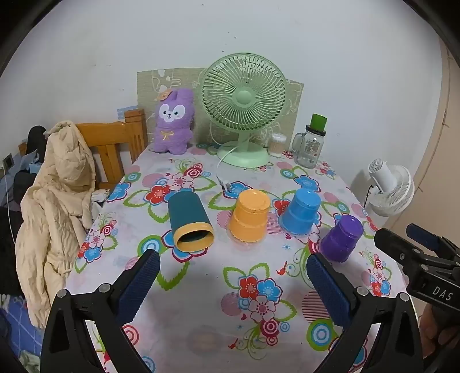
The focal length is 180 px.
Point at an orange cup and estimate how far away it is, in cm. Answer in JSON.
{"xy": [249, 218], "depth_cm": 27.8}
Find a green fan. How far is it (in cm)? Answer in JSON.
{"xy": [243, 93], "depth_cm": 35.1}
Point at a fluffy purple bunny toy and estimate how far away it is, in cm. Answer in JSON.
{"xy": [174, 113], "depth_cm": 49.1}
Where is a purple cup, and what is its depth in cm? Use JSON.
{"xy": [337, 244], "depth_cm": 26.6}
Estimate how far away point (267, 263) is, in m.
0.286
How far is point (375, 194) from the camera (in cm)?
65.8
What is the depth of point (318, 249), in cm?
31.4
